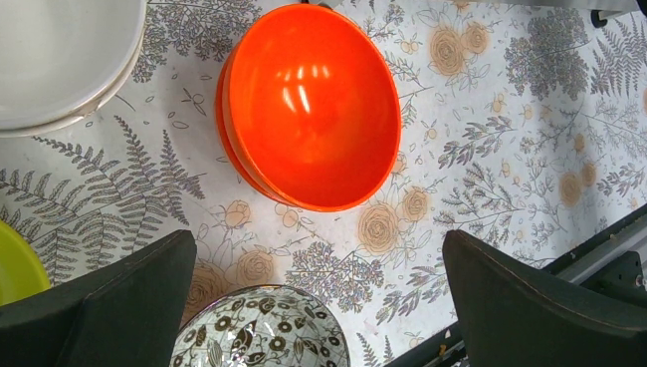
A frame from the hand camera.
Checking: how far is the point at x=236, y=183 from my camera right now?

28.8 cm

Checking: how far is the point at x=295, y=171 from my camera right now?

24.6 cm

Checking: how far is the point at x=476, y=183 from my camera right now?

39.7 cm

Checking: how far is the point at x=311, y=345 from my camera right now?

27.8 cm

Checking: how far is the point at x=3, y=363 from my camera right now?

6.1 cm

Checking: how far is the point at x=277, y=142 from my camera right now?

24.7 cm

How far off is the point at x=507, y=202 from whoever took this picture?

41.6 cm

